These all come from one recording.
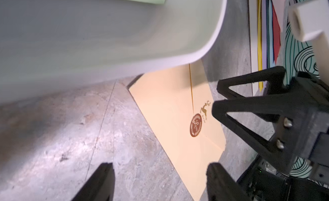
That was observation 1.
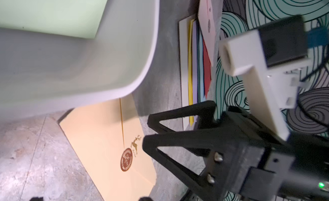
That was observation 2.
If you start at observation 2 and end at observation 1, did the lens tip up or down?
Down.

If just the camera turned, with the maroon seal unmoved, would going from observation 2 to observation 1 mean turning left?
Yes.

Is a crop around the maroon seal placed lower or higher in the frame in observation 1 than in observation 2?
Higher.

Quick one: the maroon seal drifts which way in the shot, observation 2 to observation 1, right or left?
Right.

